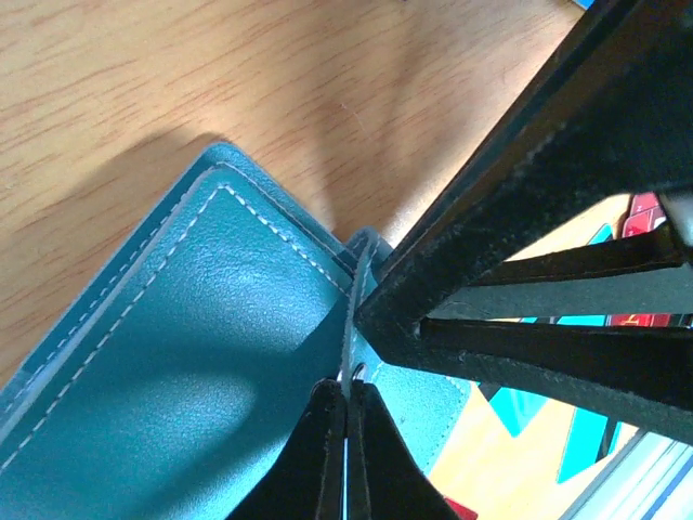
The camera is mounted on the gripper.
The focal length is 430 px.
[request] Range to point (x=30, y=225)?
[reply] 7.5 cm
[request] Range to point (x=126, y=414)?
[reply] 7.7 cm
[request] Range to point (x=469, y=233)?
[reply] 6.1 cm
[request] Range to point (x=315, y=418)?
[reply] 7.5 cm
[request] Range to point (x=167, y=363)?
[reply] 7.8 cm
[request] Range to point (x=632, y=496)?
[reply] 28.2 cm
